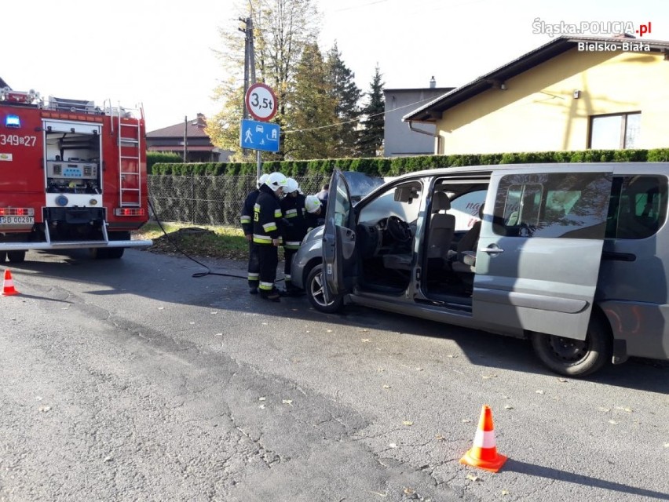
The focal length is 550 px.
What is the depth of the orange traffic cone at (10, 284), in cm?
773.0
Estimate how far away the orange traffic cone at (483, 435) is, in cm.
325.4
